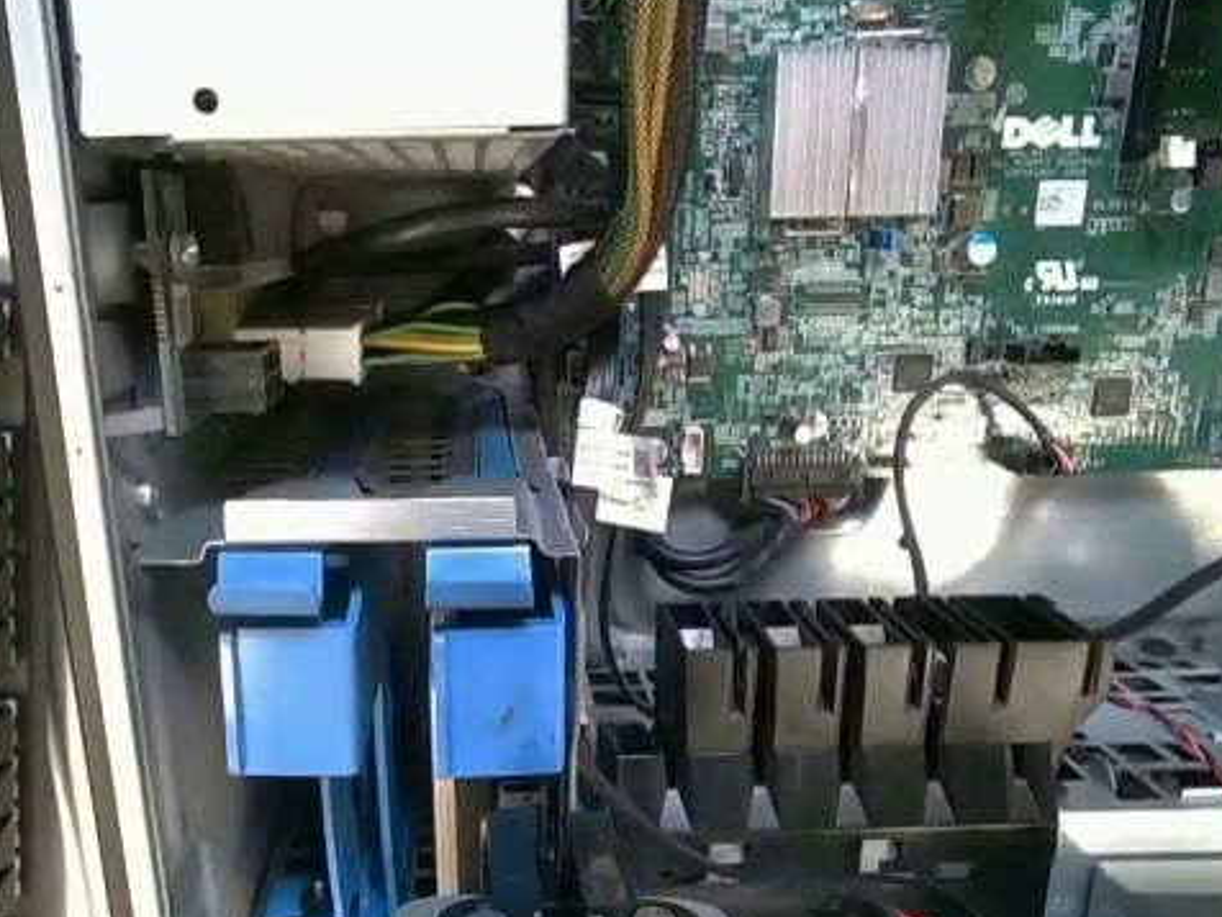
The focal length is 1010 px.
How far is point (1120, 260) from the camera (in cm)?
27.6
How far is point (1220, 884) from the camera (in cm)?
23.3
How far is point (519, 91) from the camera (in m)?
0.13
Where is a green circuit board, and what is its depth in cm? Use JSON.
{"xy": [807, 327], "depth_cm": 28.2}
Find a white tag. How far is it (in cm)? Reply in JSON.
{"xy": [640, 507], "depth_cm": 23.7}
